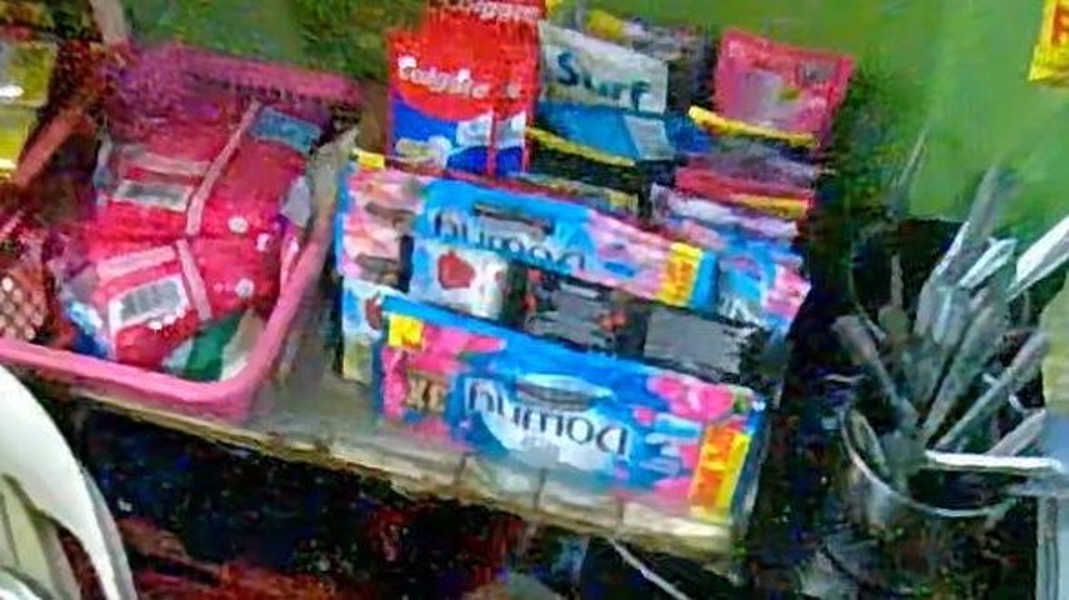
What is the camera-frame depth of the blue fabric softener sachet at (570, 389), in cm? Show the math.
Edges: (374, 358), (750, 457)
Real span across the line of sight: about 24.2 cm
Span in pixels = sqrt((750 - 374)^2 + (457 - 358)^2) = 389 px
Focal length: about 1140 px
Distance = focal length * real span / span in pixels = 1140 * 24.2 / 389 = 70.9 cm
